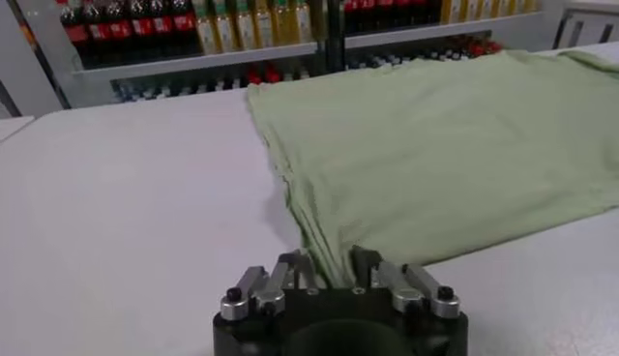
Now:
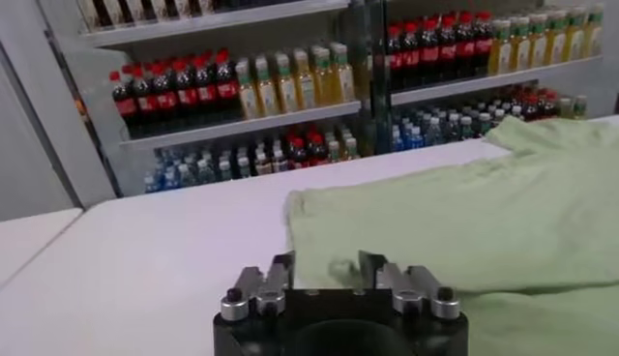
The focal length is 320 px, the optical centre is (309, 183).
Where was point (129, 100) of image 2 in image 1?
[79, 26]
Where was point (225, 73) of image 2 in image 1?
[181, 4]
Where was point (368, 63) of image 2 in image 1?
[324, 4]
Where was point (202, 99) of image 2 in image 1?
[158, 30]
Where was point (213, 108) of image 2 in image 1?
[169, 41]
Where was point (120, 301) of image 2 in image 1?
[73, 175]
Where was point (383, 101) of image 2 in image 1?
[337, 43]
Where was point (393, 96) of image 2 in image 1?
[347, 39]
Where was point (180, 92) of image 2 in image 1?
[134, 21]
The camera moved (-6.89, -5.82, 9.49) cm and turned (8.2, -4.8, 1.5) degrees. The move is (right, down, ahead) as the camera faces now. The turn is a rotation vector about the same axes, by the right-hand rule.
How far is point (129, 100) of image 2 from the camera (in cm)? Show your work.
In image 1: (79, 26)
Lens distortion: small
Corrected for the turn = (79, 26) rotated by (-8.2, 4.8, -1.5) degrees = (125, 91)
Parallax in y = 91 − 100 = -9 px, too small to triangulate
Depth ≈ 109.7 cm
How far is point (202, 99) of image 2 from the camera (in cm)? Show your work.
In image 1: (158, 30)
Lens distortion: small
Corrected for the turn = (158, 30) rotated by (-8.2, 4.8, -1.5) degrees = (194, 90)
Parallax in y = 90 − 99 = -9 px, too small to triangulate
Depth ≈ 112.6 cm
